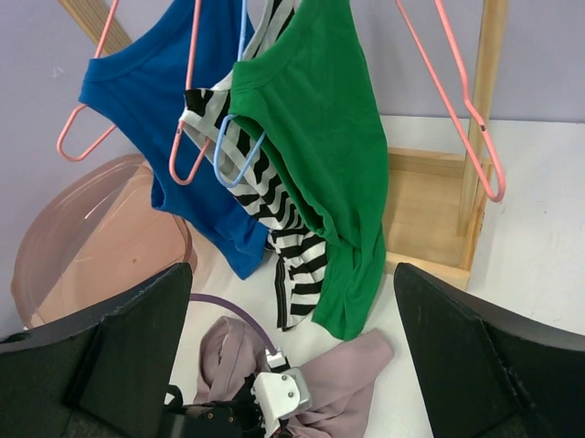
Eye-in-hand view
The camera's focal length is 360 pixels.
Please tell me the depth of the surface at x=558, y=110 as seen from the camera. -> 66.3 cm
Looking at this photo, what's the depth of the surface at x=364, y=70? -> 47.5 cm
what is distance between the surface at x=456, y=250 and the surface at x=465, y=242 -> 4.3 cm
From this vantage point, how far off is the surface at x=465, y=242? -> 55.3 cm
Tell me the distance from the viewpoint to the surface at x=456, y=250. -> 59.3 cm
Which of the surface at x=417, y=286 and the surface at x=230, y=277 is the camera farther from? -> the surface at x=230, y=277
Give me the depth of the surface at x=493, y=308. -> 9.3 cm
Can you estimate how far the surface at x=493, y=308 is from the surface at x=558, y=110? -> 75.6 cm
